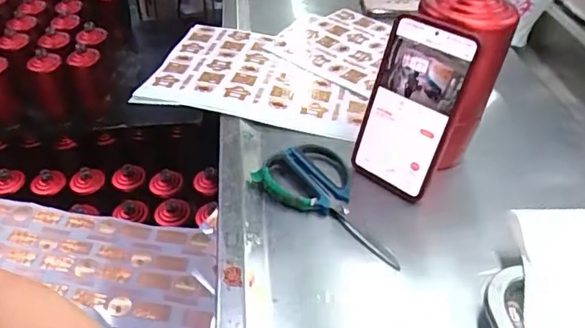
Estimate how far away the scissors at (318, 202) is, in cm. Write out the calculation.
Edges: (248, 179), (400, 267)
Actual span across the view ≈ 17.0 cm
Apparent span = √((400 - 248)² + (267 - 179)²) = 176 px
Focal length ≈ 520 px
Distance from the camera = focal length × actual span / apparent span = 520 × 17.0 / 176 = 50.2 cm
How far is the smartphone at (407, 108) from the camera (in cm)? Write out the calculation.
Edges: (439, 22), (383, 187)
Actual span across the view ≈ 16.5 cm
Apparent span = √((439 - 383)² + (187 - 22)²) = 174 px
Distance from the camera = focal length × actual span / apparent span = 520 × 16.5 / 174 = 49.3 cm
